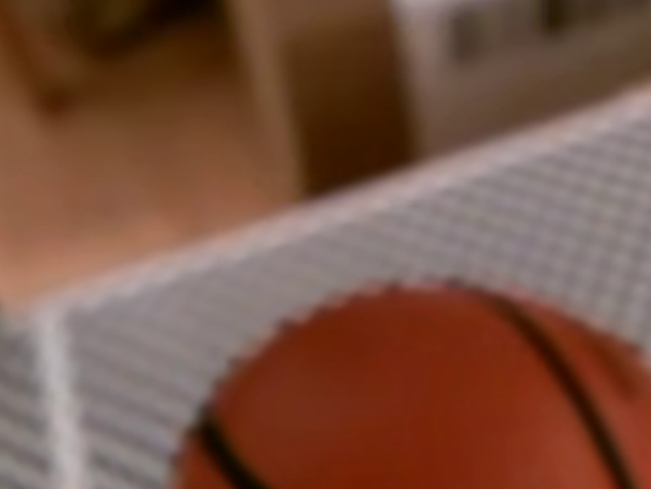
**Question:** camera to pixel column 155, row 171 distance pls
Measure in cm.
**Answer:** 97.1

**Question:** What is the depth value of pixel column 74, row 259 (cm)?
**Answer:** 92.5

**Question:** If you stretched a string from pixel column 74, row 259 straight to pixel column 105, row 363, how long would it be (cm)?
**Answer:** 66.6

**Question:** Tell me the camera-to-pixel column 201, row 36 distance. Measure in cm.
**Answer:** 106.0

